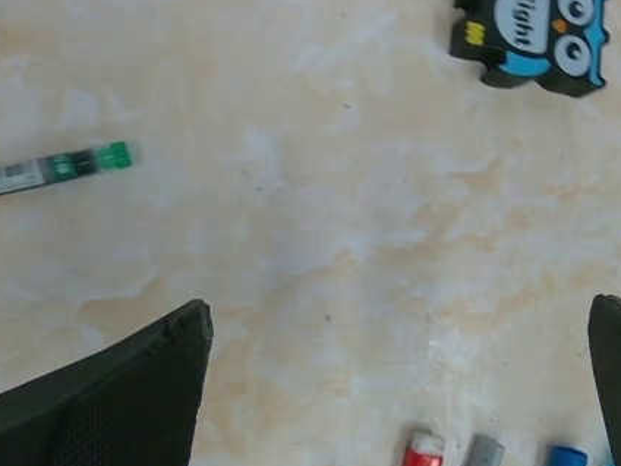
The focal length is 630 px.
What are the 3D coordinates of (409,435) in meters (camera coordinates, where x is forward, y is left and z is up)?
(0.256, -0.041, -0.083)

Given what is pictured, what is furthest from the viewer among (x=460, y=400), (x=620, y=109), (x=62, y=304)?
(x=620, y=109)

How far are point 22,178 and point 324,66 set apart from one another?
11.7 cm

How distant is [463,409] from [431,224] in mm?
79

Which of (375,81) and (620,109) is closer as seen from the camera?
(375,81)

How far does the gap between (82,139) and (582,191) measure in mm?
209

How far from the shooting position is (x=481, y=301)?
26.5 cm

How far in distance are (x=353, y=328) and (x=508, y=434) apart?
0.274 feet

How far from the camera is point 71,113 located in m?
0.242

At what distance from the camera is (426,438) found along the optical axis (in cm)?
24.9

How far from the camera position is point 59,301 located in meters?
0.238

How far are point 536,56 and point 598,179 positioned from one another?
0.067m

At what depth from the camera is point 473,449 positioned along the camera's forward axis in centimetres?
25.8

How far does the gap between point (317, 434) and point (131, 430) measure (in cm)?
15.2

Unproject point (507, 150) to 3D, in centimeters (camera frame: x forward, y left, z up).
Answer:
(27.1, -8.8, 3.7)

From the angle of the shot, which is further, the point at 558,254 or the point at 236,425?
the point at 558,254

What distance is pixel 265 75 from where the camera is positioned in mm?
255

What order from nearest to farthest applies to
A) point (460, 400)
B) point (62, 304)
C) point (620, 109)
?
point (62, 304) → point (460, 400) → point (620, 109)

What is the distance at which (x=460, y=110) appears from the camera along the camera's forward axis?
0.881 ft

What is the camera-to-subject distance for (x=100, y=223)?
24.1 cm

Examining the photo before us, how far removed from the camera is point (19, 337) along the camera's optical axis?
235 millimetres

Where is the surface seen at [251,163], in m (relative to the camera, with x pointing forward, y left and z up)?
(0.252, 0.022, 0.027)

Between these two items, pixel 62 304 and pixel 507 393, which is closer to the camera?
pixel 62 304
